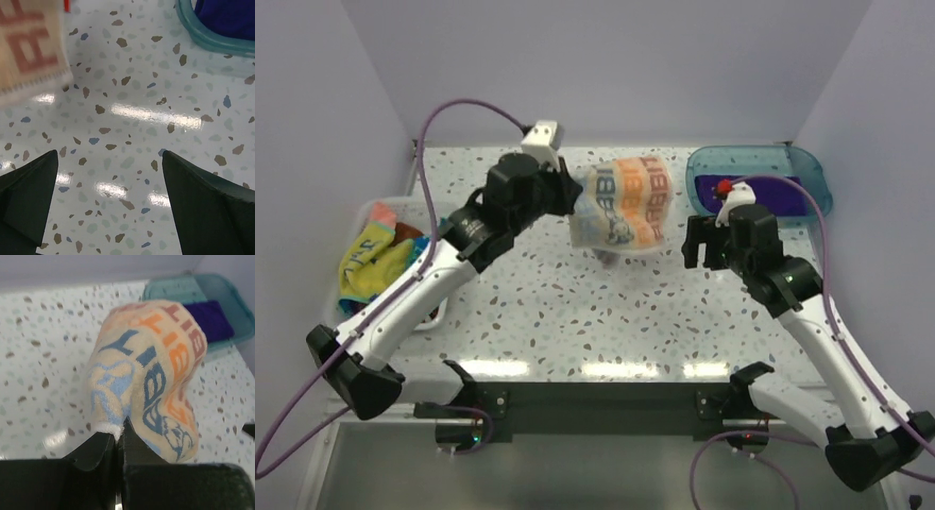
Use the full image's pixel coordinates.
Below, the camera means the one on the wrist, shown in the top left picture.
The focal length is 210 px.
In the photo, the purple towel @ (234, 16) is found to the right of the gripper.
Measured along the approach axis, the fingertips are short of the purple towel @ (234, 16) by 27.6 cm.
